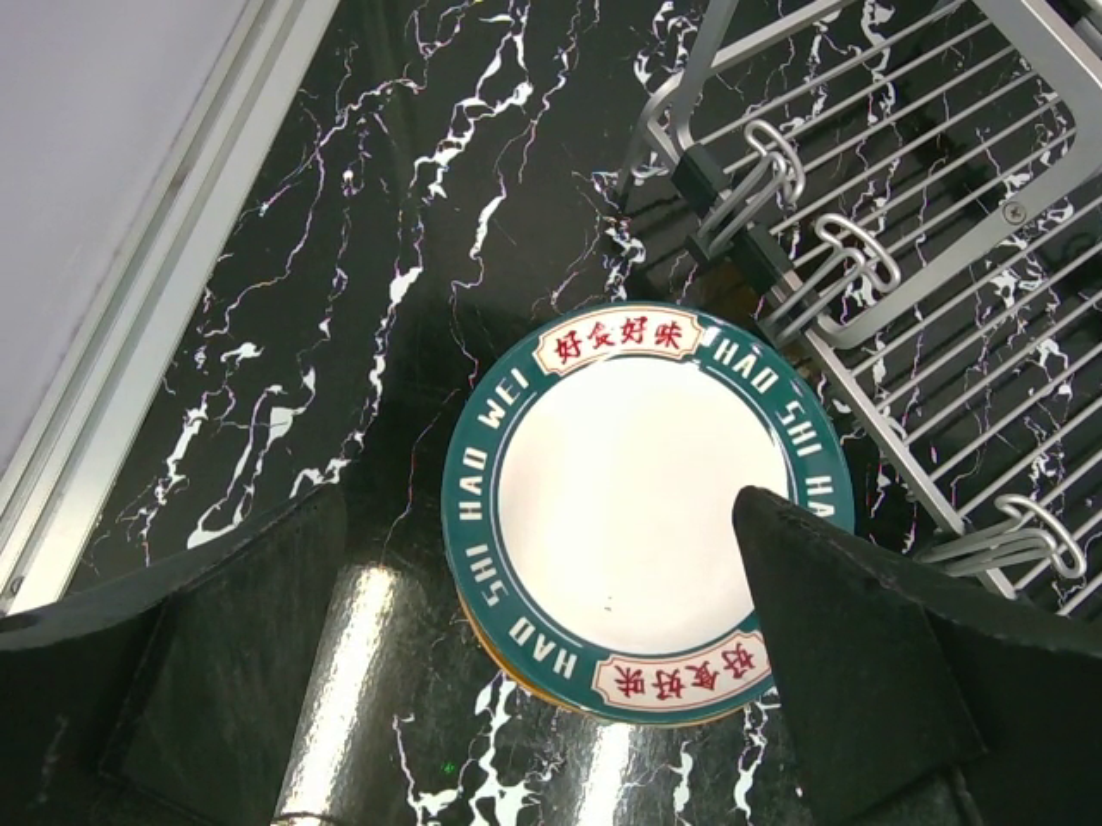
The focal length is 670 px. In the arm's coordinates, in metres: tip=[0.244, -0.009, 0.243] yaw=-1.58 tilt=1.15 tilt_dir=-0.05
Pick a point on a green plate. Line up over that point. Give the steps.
Green plate: at (606, 448)
Where the gripper would land: (514, 563)
Error right in the picture ≈ 0.044 m
Error up in the picture ≈ 0.057 m
Picture right, in the arm's axes = (cos(yaw), sin(yaw)) = (cos(-1.58), sin(-1.58)) = (-0.009, -1.000)
Picture up, in the arm's axes = (-sin(yaw), cos(yaw)) = (1.000, -0.009)
Move = error right × picture right + error up × picture up = 0.044 × (-0.009, -1.000) + 0.057 × (1.000, -0.009) = (0.057, -0.045) m
New position = tip + move = (0.244, -0.009) + (0.057, -0.045) = (0.301, -0.054) m
Distance to move = √(0.057² + (-0.045)²) = 0.073 m
Already lined up (within 0.02 m)? 0.073 ≥ 0.02, so no
